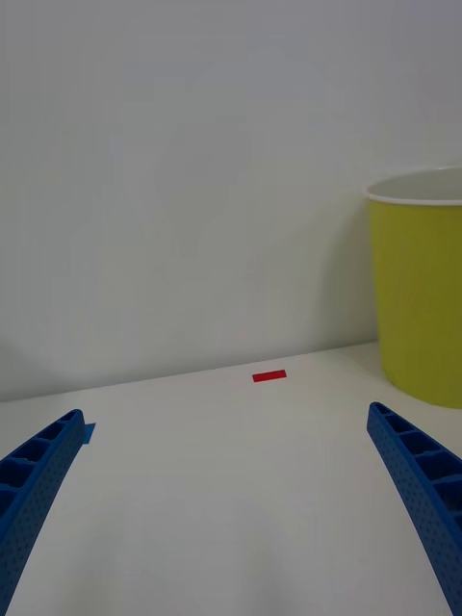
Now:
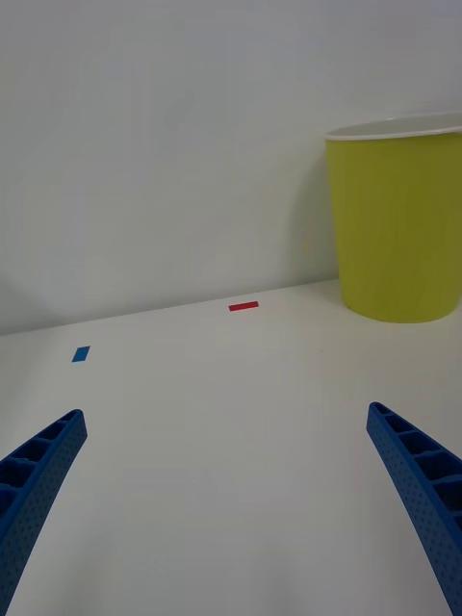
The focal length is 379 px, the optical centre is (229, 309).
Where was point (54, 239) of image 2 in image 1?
[60, 299]
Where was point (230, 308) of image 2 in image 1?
[253, 378]
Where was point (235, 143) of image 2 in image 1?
[262, 197]
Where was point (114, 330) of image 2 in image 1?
[123, 401]
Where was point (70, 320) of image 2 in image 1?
[76, 384]
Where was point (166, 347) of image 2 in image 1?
[181, 430]
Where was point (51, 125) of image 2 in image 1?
[59, 179]
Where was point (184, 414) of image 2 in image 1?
[203, 535]
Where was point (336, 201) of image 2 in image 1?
[382, 266]
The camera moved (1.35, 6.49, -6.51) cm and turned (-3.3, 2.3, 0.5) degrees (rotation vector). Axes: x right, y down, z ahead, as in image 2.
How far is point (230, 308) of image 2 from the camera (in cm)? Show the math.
Match in image 1: (253, 378)
Lens distortion: small
Without the rotation = (253, 378) rotated by (3.3, -2.3, -0.5) degrees = (238, 355)
Shift in y = 355 - 308 = 47 px
Pixels from centre = 355 - 309 = 46 px
Depth = (focal length * move down - pixels from centre * move ahead) / shift = (379 * 6.49 - 46 * (-6.51)) / 47 = (2459.71 - (-299.46)) / 47 = 2759.17 / 47 = 58.7 cm
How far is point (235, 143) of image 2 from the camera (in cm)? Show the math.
Match in image 1: (262, 197)
Lens distortion: small
Without the rotation = (262, 197) rotated by (3.3, -2.3, -0.5) degrees = (246, 173)
Shift in y = 173 - 143 = 30 px
Pixels from centre = 173 - 309 = -136 px
Depth = (focal length * move down - pixels from centre * move ahead) / shift = (379 * 6.49 - (-136) * (-6.51)) / 30 = (2459.71 - 885.36) / 30 = 1574.35 / 30 = 52.5 cm
